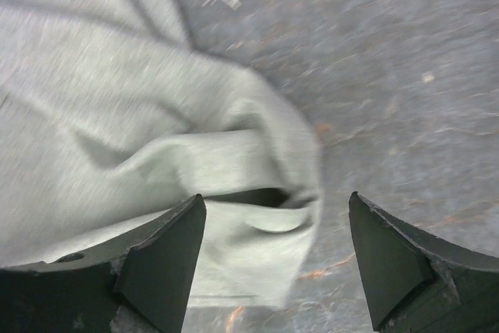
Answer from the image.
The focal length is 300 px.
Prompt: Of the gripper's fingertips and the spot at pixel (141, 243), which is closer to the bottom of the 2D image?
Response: The spot at pixel (141, 243)

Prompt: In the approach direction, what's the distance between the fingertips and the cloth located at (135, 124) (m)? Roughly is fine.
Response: 0.11 meters

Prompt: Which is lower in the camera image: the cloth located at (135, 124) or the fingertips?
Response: The fingertips

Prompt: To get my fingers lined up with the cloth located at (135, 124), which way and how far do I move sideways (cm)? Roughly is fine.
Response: Left: 12 centimeters

